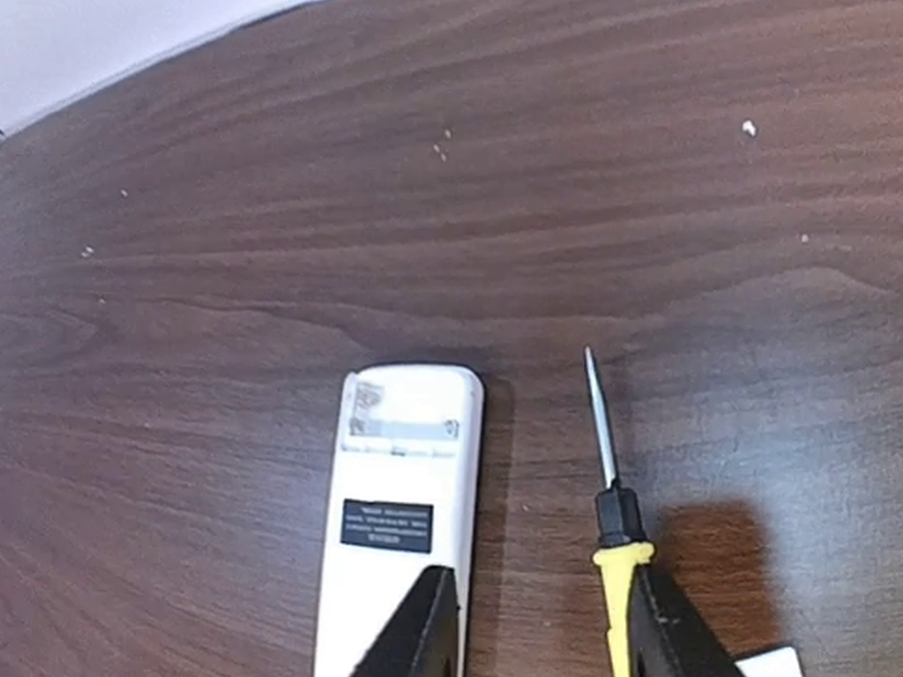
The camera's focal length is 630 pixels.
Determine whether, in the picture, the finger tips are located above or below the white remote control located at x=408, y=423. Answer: below
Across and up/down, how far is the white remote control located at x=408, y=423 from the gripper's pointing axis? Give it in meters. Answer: 0.05 meters left, 0.05 meters down
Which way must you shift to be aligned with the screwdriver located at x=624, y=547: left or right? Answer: right
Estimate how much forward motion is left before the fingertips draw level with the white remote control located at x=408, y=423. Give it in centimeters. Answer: ~11 centimeters
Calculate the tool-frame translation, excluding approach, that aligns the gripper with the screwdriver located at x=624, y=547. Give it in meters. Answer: 0.02 meters right, 0.06 meters down
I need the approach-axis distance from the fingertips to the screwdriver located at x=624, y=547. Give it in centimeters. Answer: ~6 centimeters
